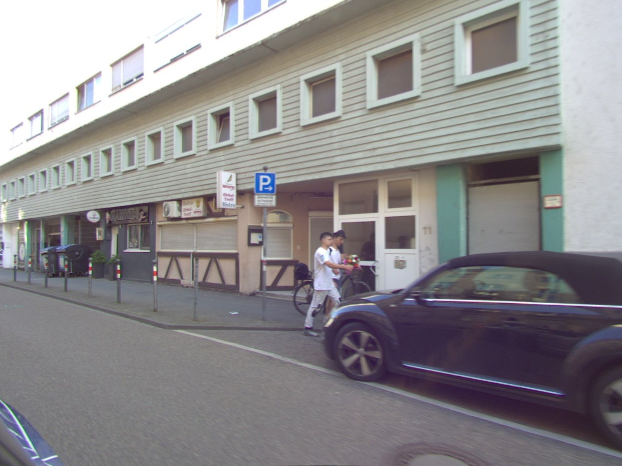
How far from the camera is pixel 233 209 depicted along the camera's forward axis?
425 inches

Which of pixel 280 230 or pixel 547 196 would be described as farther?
pixel 280 230

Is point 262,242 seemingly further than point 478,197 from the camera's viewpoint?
Yes

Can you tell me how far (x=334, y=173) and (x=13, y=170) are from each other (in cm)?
2541

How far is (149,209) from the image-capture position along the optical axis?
14535 mm

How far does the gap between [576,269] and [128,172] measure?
1538 cm

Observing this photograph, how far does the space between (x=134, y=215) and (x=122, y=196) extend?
89 cm

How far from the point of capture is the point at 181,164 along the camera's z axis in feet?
42.1

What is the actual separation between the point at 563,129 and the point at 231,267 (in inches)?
348

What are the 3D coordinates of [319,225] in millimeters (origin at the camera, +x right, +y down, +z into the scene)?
(254, -212, 11344)

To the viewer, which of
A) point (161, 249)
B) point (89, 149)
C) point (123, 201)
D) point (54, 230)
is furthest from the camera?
point (54, 230)

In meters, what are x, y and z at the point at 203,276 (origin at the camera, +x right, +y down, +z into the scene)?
(-3.42, 1.34, 12.48)

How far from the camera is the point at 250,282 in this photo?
11.0m

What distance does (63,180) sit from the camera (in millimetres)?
19486

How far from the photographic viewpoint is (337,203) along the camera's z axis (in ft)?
30.1

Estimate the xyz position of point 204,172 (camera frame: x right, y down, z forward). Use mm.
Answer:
(-3258, -1811, 12002)

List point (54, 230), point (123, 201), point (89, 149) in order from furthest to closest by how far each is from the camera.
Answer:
point (54, 230) → point (89, 149) → point (123, 201)

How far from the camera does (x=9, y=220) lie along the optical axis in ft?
82.7

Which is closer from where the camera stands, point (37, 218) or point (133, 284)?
point (133, 284)

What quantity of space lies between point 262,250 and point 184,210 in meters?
3.35

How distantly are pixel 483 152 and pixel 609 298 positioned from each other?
3959mm

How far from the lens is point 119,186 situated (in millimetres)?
15553

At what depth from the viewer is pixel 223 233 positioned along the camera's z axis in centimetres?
1198
